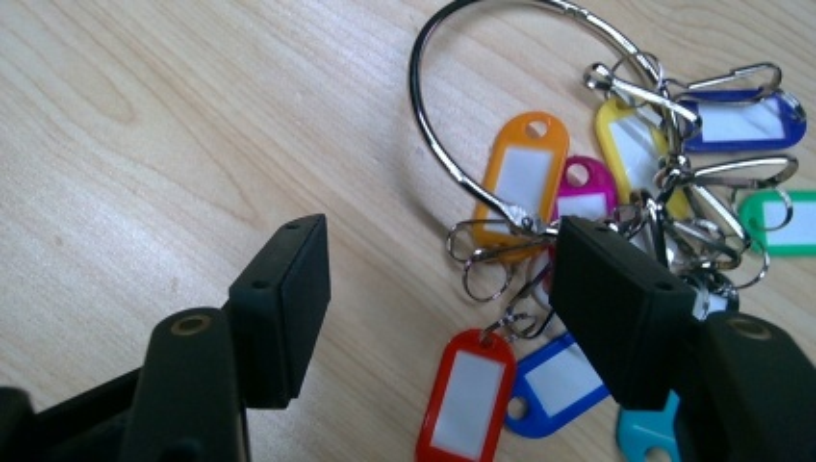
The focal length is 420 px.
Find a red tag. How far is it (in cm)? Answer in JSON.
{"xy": [466, 410], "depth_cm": 12.0}
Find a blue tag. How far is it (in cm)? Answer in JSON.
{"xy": [559, 389], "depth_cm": 12.4}
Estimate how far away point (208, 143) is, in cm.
12.6
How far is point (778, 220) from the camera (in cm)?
13.7
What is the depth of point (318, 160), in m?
0.13
